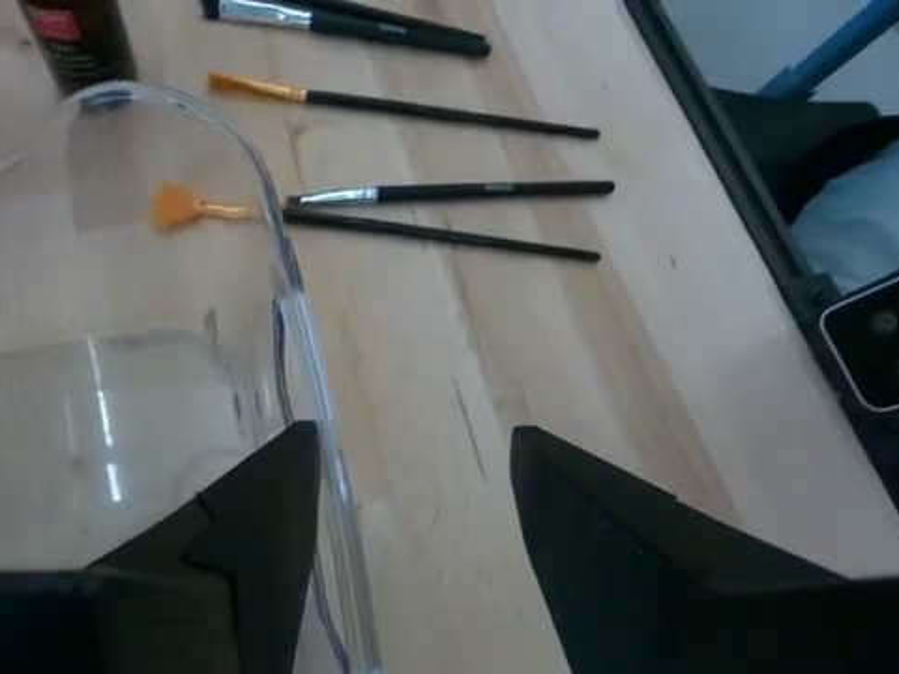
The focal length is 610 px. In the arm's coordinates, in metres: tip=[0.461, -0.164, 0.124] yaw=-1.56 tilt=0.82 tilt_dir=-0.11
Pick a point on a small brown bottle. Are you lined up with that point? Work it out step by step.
Small brown bottle: pixel (77, 27)
Where the gripper would land if lowered vertically: (353, 539)
Gap right in the image ~ -0.106 m
Gap up in the image ~ 0.161 m
Image right, in the arm's axes = (cos(yaw), sin(yaw)) = (cos(-1.56), sin(-1.56)) = (0.011, -1.000)
Image up, in the arm's axes = (-sin(yaw), cos(yaw)) = (1.000, 0.011)
Move = gap right * image right + gap up * image up = -0.106 * (0.011, -1.000) + 0.161 * (1.000, 0.011) = (0.160, 0.108) m
Goal = tip + move = (0.461, -0.164) + (0.160, 0.108) = (0.621, -0.056) m
Distance to move = sqrt(0.160**2 + 0.108**2) = 0.193 m
Lined up (within 0.02 m)? 0.193 >= 0.02, so no
